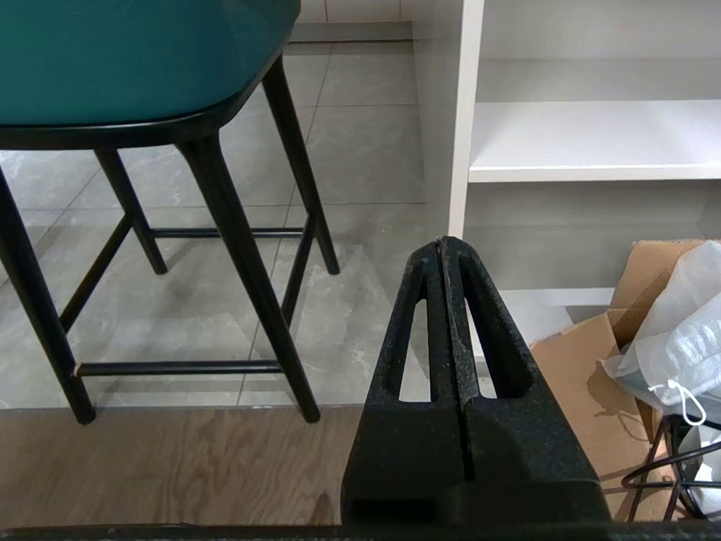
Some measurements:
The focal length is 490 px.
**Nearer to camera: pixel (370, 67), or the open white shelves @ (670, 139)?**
The open white shelves @ (670, 139).

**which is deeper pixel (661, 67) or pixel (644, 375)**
Pixel (661, 67).

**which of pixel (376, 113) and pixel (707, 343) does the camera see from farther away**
Pixel (376, 113).

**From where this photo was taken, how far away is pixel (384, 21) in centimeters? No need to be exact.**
207 cm.

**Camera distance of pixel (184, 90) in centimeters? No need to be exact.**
47 cm.

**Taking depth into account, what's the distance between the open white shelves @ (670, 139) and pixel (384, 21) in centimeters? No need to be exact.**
179 cm.

